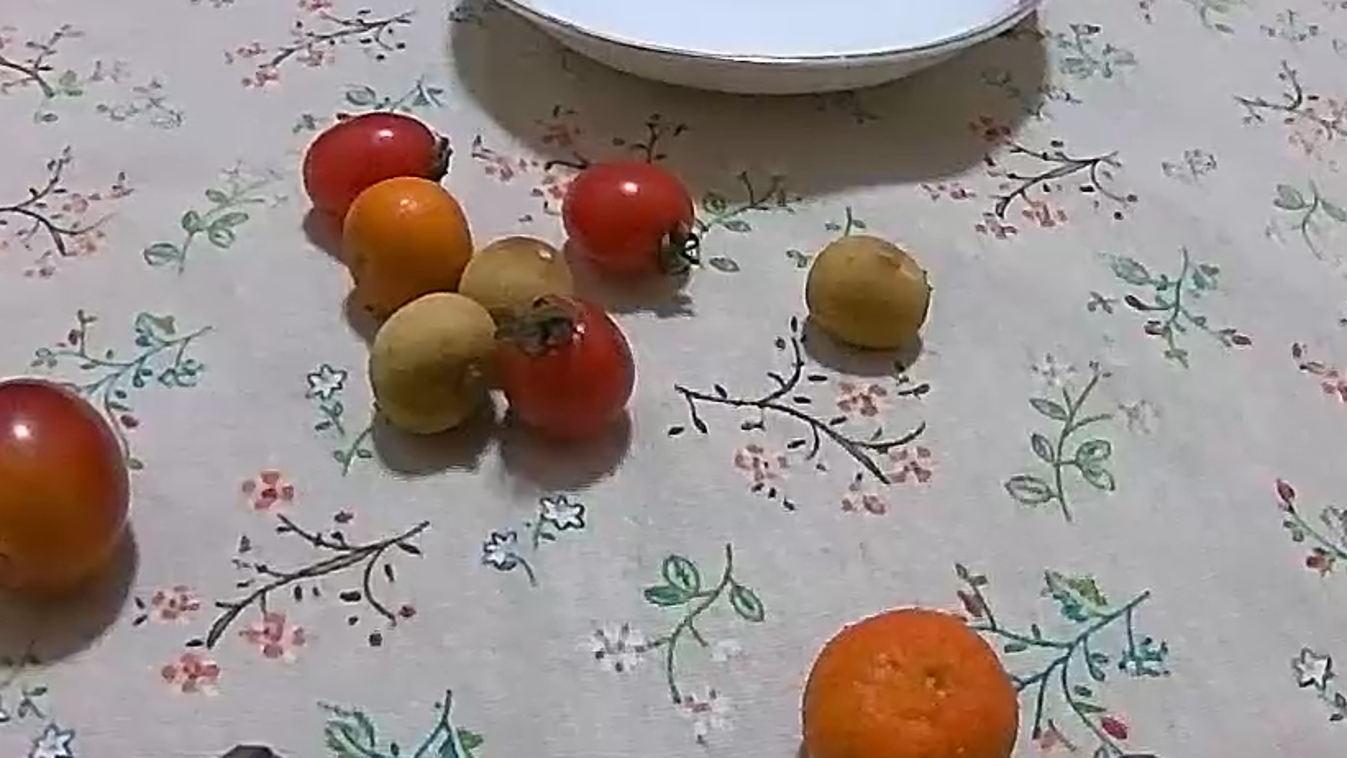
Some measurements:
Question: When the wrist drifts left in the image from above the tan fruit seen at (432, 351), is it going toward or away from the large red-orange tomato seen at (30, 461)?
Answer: toward

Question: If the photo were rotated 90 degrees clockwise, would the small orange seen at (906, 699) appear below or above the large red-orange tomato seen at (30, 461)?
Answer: below

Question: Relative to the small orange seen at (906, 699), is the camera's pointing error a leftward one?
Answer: yes

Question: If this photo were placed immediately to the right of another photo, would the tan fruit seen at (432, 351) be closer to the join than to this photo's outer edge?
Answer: yes

